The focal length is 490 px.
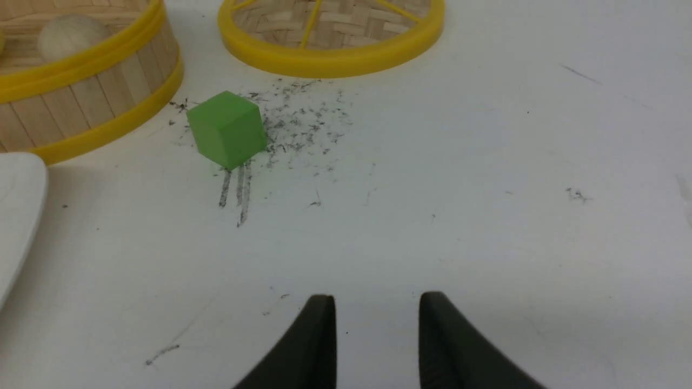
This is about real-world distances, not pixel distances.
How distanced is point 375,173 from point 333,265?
0.266 feet

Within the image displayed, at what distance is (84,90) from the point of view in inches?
13.04

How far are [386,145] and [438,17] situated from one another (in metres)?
0.170

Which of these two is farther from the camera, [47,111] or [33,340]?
[47,111]

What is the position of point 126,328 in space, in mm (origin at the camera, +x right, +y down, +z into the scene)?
(-115, 63, 248)

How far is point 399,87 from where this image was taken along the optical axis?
400 millimetres

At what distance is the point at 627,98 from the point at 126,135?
0.377 metres

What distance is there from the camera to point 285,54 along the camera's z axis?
413 millimetres

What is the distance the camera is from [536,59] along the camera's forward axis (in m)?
0.421

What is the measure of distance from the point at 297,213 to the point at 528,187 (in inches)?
5.72

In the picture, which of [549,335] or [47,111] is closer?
[549,335]

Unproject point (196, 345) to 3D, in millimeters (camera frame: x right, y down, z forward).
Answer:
(-78, 69, 238)

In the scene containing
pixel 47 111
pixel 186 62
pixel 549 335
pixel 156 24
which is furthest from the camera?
pixel 186 62

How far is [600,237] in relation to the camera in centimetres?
27.5

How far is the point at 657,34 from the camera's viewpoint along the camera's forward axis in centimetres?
44.3

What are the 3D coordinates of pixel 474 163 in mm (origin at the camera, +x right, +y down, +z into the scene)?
(79, -26, 327)

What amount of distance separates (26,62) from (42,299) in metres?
0.238

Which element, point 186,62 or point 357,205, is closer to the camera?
point 357,205

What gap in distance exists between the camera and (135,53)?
0.354 m

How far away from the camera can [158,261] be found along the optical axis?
278 mm

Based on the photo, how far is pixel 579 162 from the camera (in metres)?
0.323

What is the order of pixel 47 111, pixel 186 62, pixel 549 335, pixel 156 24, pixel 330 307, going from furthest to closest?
1. pixel 186 62
2. pixel 156 24
3. pixel 47 111
4. pixel 549 335
5. pixel 330 307

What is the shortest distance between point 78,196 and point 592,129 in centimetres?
35.2
